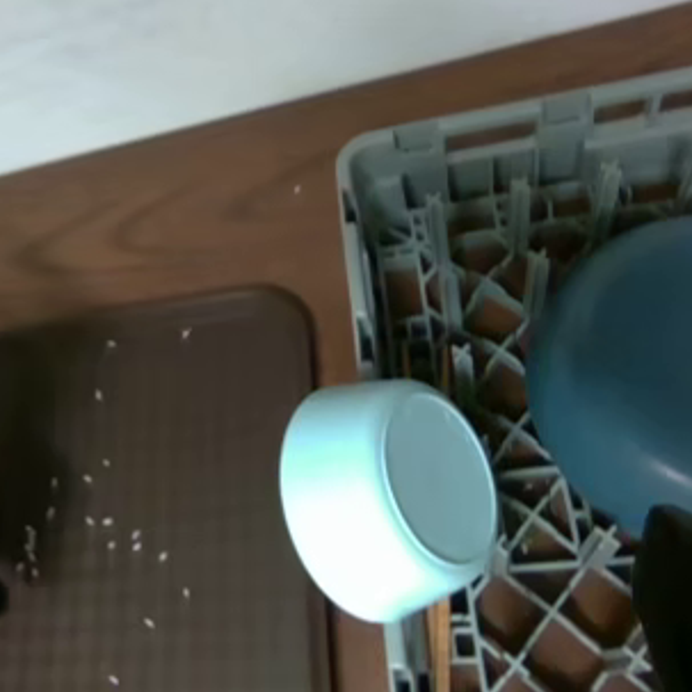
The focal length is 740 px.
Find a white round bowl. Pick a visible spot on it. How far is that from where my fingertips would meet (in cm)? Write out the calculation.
Where the fingertips would meet: at (255, 572), depth ≈ 9.5 cm
White round bowl: at (389, 499), depth ≈ 32.2 cm
Forward = object depth - fingertip depth = 32.2 - 9.5 = 22.7 cm
Right of the fingertips ≈ 5.7 cm
Down from the fingertips ≈ 5.2 cm
Straight-line distance = √(forward² + right² + down²) = √(22.7² + 5.7² + 5.2²) = 24.0 cm
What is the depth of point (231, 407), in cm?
54.2
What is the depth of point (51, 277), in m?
0.647
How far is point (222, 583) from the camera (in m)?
0.488
